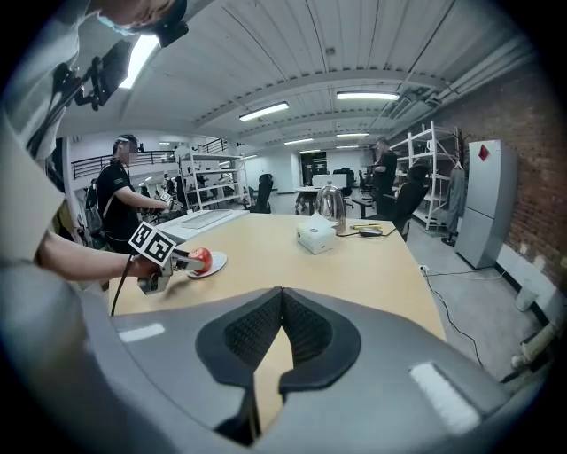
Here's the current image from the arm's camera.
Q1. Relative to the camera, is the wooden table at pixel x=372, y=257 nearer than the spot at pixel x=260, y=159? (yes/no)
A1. Yes.

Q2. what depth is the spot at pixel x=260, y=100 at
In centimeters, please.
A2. The camera is 234.1 centimeters from the spot at pixel x=260, y=100.

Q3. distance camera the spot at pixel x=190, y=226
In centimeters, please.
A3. I'd say 83.9 centimeters.

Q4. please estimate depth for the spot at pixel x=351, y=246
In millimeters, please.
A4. About 476 millimeters.

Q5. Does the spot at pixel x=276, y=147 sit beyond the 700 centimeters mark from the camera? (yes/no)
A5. No.

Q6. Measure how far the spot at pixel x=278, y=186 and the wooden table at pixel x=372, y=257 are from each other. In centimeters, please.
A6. Somewhere around 542.2 centimeters.

